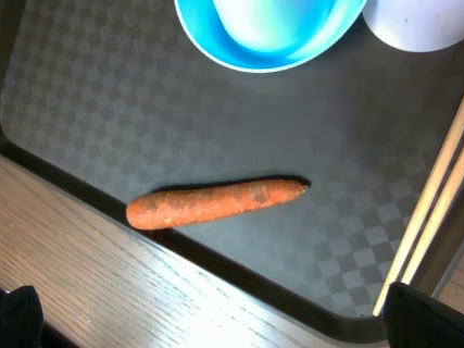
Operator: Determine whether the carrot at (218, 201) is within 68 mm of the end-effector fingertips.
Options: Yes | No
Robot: No
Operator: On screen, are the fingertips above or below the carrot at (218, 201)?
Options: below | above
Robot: below
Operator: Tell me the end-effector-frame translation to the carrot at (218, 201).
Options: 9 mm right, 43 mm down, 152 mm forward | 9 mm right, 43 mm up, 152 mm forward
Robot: 9 mm right, 43 mm down, 152 mm forward
